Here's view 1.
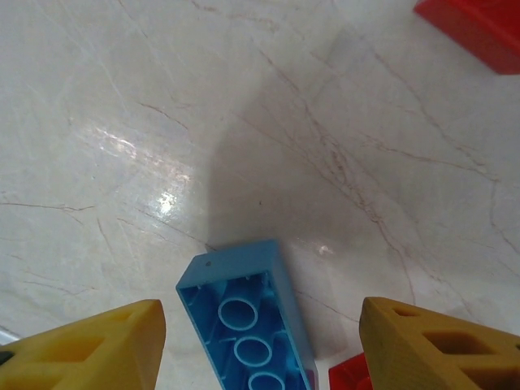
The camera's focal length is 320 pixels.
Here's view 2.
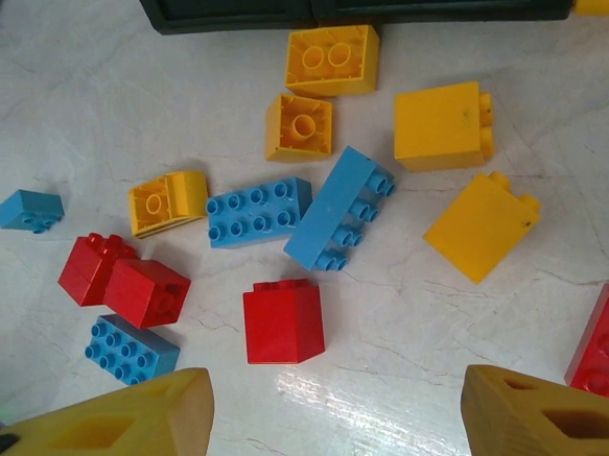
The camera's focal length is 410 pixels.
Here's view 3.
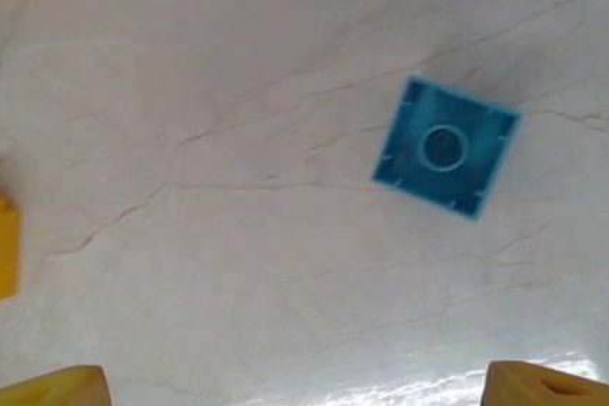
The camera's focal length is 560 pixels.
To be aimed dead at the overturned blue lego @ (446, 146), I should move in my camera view up.
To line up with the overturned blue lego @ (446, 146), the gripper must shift right.
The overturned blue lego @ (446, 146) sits 0.155 m from the camera.
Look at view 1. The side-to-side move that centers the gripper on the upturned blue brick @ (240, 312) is 0.007 m to the left.
